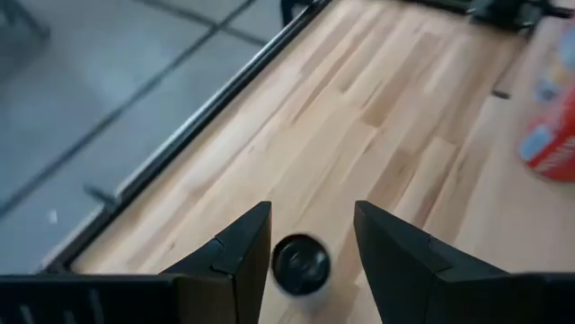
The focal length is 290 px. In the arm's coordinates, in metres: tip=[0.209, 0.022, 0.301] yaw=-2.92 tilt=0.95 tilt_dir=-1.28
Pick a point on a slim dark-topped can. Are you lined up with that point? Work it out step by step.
Slim dark-topped can: pixel (300, 256)
Spot straight below the gripper: (321, 319)
Error right in the picture: about -0.015 m
Error up in the picture: about 0.033 m
Picture right, in the arm's axes = (cos(yaw), sin(yaw)) = (cos(-2.92), sin(-2.92)) = (-0.976, -0.220)
Picture up, in the arm's axes = (-sin(yaw), cos(yaw)) = (0.220, -0.976)
Move = error right * picture right + error up * picture up = -0.015 * (-0.976, -0.220) + 0.033 * (0.220, -0.976) = (0.022, -0.029) m
New position = tip + move = (0.209, 0.022) + (0.022, -0.029) = (0.231, -0.007) m
Length of the move = sqrt(0.022^2 + (-0.029)^2) = 0.036 m
Lined up (within 0.02 m)? 0.036 >= 0.02, so no
